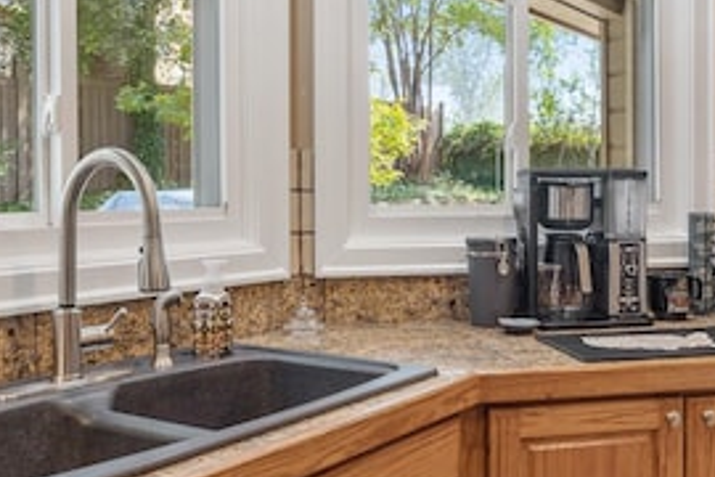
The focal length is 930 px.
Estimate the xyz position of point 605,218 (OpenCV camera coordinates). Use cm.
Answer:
(61, -5, 225)

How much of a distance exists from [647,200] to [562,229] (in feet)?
1.51

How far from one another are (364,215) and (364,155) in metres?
0.15

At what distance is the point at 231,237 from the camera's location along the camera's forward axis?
7.19ft

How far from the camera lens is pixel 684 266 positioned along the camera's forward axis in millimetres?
2500

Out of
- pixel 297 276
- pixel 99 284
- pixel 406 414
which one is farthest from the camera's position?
pixel 297 276

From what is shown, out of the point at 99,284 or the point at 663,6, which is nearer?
the point at 99,284

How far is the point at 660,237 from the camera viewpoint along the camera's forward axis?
99.1 inches

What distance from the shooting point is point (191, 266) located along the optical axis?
204 centimetres

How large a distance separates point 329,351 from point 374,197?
0.59 metres

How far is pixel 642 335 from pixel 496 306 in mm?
352

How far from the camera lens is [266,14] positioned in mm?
2201

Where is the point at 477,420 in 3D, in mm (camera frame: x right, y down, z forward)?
(230, 340, 1754)

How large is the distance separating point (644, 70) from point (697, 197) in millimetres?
406

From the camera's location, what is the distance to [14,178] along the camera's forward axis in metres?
1.84

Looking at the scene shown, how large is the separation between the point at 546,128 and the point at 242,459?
1.63 m

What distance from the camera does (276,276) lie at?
221cm

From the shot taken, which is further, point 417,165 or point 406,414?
point 417,165

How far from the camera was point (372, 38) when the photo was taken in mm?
2399

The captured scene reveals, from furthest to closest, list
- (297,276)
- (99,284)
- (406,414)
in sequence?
1. (297,276)
2. (99,284)
3. (406,414)

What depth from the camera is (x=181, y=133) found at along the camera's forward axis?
218 centimetres

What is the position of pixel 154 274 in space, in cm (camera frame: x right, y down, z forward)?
(-35, 6, 167)

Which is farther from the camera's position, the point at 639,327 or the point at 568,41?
the point at 568,41
